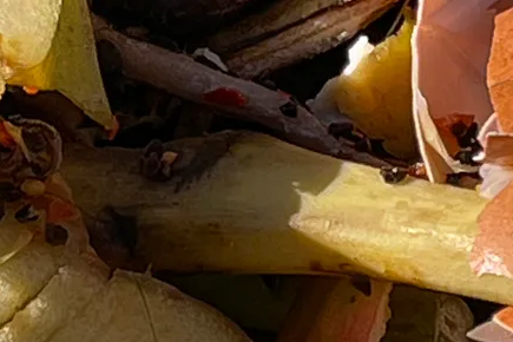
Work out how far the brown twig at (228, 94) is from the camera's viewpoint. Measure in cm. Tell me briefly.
I'd say 25.7 cm.

